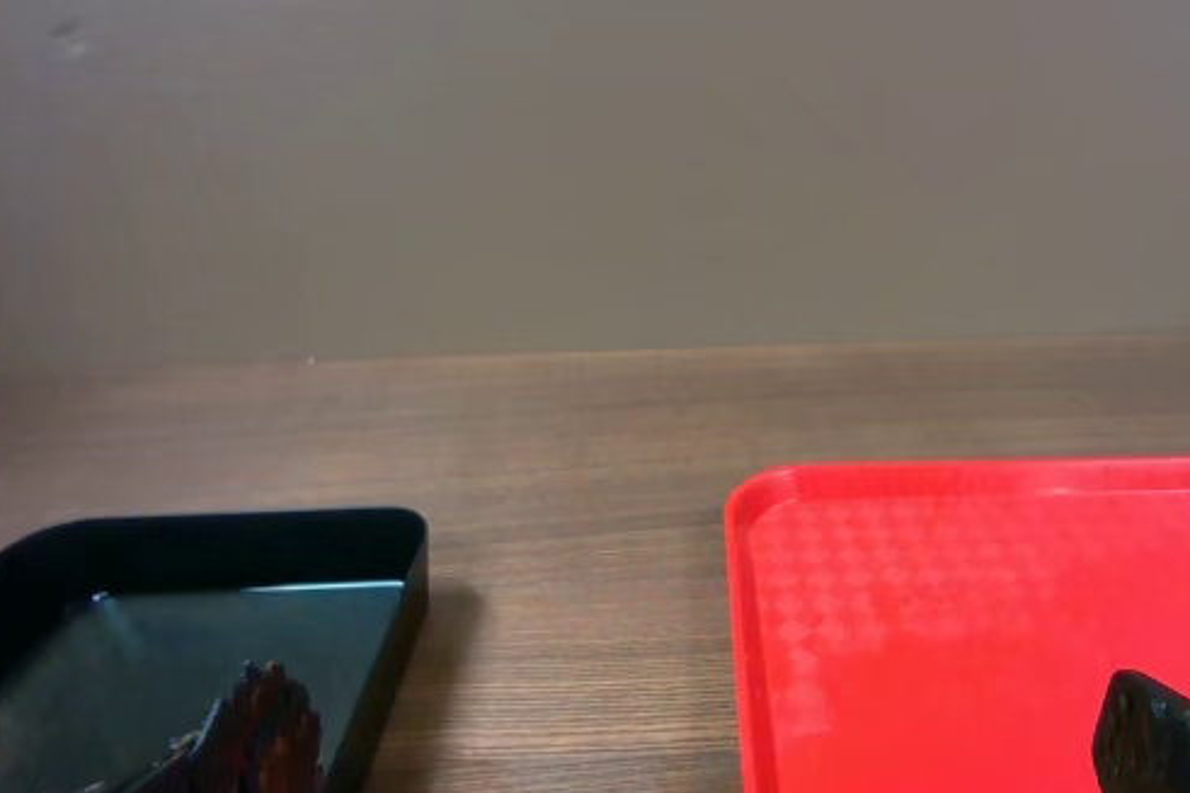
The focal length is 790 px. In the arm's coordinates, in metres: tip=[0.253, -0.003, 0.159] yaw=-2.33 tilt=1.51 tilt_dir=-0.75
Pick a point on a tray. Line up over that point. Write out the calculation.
Tray: pixel (960, 585)
Where the gripper would land: below the image
Gap right in the image ≈ 0.117 m
Gap up in the image ≈ 0.223 m
Image right, in the arm's axes = (cos(yaw), sin(yaw)) = (cos(-2.33), sin(-2.33)) = (-0.688, -0.725)
Image up, in the arm's axes = (-sin(yaw), cos(yaw)) = (0.725, -0.688)
Move = gap right × image right + gap up × image up = 0.117 × (-0.688, -0.725) + 0.223 × (0.725, -0.688) = (0.081, -0.238) m
Goal = tip + move = (0.253, -0.003) + (0.081, -0.238) = (0.334, -0.241) m
Length of the move = √(0.081² + (-0.238)²) = 0.251 m
Lined up already (within 0.02 m)? 0.251 ≥ 0.02, so no
